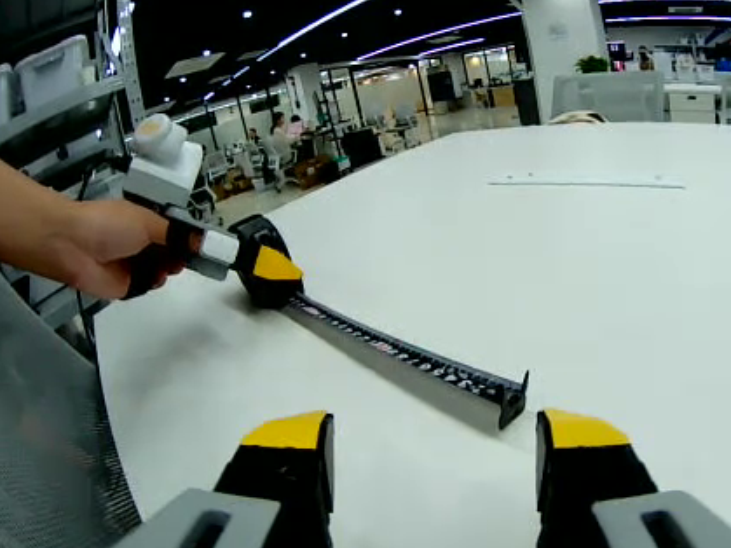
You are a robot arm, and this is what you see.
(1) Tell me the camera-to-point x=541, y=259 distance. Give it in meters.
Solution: The depth of point x=541, y=259 is 0.299 metres.
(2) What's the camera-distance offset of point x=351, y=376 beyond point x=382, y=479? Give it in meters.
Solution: Point x=351, y=376 is more remote from the camera than point x=382, y=479 by 0.079 metres.
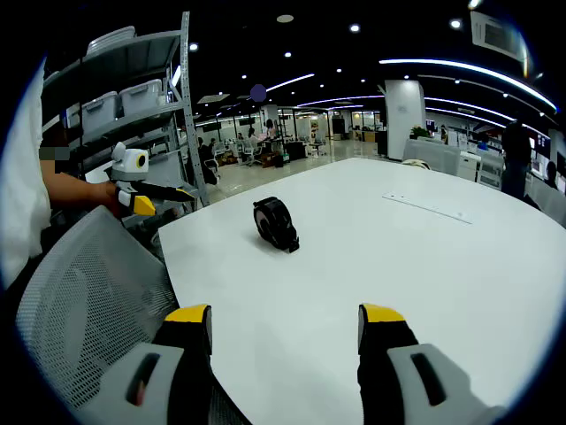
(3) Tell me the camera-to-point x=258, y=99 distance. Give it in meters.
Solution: The depth of point x=258, y=99 is 5.007 metres.
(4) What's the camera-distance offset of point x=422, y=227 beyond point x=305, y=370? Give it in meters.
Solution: Point x=422, y=227 is more remote from the camera than point x=305, y=370 by 0.201 metres.
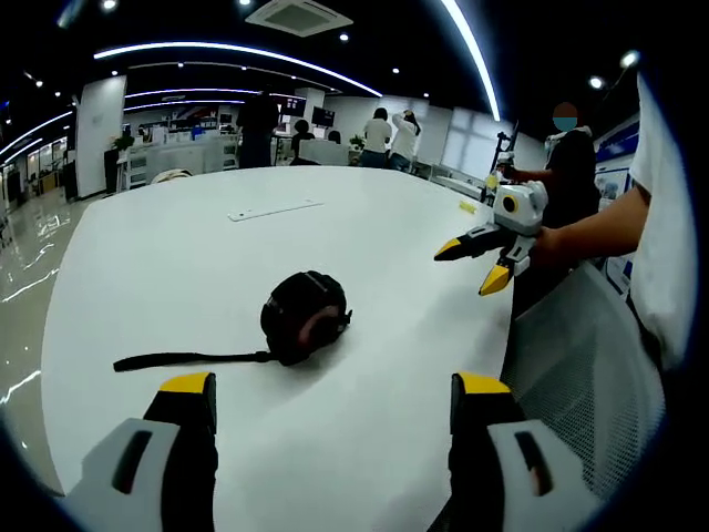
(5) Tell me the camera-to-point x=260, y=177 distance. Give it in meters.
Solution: The depth of point x=260, y=177 is 0.874 metres.
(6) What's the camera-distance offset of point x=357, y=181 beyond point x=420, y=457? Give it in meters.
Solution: Point x=357, y=181 is more remote from the camera than point x=420, y=457 by 0.968 metres.
